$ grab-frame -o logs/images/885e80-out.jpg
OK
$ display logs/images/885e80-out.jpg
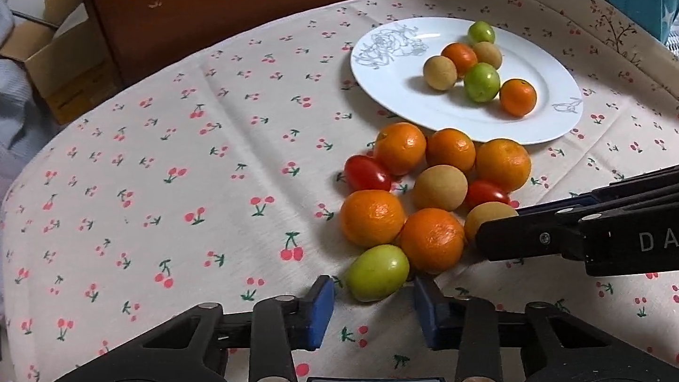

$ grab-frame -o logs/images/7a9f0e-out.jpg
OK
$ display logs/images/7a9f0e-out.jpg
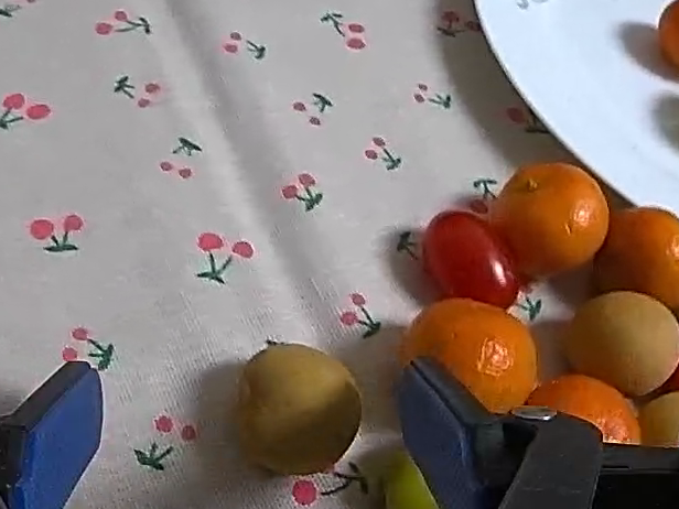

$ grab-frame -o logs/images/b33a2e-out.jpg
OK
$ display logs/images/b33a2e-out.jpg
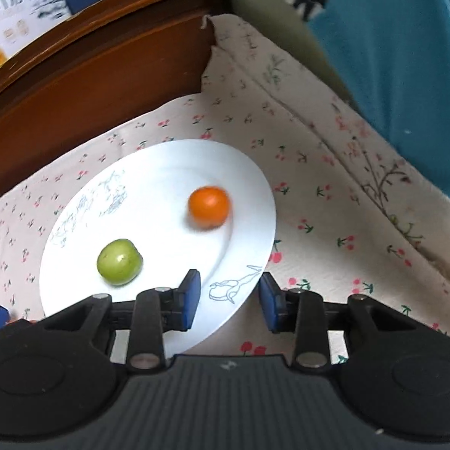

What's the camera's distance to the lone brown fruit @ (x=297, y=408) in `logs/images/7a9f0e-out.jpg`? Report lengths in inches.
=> 6.6 in
